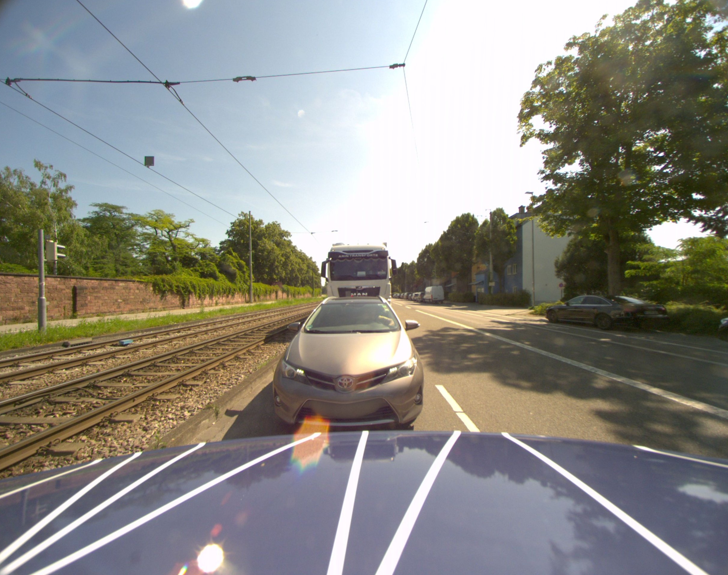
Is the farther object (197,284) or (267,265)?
(267,265)

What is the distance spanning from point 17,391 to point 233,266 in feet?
89.3

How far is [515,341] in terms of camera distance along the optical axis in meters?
8.50

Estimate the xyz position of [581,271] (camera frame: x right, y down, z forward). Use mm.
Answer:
(15788, -1168, 19638)

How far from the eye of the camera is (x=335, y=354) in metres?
3.19

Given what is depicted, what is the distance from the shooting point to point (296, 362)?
10.2ft

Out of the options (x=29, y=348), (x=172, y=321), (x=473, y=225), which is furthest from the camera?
(x=473, y=225)

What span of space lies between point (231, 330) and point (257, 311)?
9.36 m

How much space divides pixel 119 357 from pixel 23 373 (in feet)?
5.09

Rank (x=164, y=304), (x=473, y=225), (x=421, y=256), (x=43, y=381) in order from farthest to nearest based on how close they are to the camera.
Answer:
(x=421, y=256)
(x=473, y=225)
(x=164, y=304)
(x=43, y=381)

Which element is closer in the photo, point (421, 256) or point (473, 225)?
point (473, 225)

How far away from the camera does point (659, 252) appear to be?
15.4 meters

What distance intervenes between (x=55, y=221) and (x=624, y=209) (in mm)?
42548

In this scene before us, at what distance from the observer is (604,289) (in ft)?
60.7

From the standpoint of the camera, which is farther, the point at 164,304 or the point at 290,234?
the point at 290,234

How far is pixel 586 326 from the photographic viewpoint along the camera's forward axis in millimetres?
12987

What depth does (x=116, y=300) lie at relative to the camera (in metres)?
15.8

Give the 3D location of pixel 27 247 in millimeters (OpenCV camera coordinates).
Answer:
(-29370, -3429, 24095)

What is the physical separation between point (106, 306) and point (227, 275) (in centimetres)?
1560

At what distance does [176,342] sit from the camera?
8996 millimetres

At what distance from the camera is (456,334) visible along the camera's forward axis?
10.0 metres

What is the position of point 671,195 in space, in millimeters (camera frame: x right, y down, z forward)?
(16063, -4755, 14226)

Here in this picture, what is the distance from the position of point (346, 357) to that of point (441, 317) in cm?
1440
